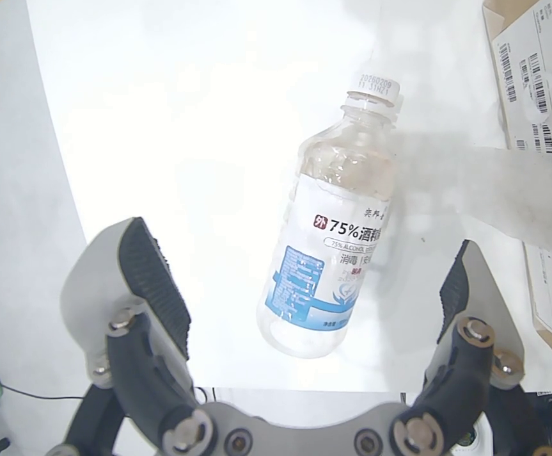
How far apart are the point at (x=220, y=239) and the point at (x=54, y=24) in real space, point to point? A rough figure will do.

22 centimeters

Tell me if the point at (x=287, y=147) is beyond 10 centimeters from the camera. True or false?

true

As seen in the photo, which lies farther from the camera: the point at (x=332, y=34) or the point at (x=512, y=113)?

the point at (x=332, y=34)

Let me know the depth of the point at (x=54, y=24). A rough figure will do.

25 centimeters

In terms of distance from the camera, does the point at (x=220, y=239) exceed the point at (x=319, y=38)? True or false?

true

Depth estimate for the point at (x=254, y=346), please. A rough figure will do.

28 centimeters

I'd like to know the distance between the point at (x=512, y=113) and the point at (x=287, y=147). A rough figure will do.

15 centimeters

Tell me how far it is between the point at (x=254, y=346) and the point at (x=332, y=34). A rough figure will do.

26 centimeters

